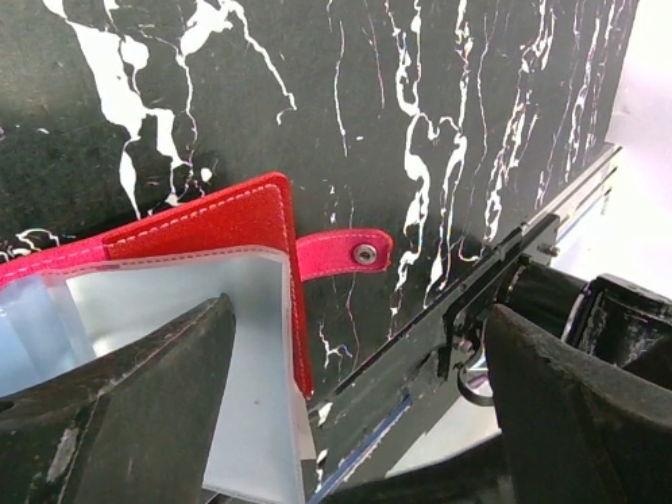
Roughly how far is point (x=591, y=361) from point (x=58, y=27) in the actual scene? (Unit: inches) 5.4
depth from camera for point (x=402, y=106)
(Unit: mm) 244
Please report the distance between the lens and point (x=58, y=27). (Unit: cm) 12.6
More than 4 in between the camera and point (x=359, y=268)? yep
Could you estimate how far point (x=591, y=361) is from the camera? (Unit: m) 0.099
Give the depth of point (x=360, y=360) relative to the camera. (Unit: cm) 29.7
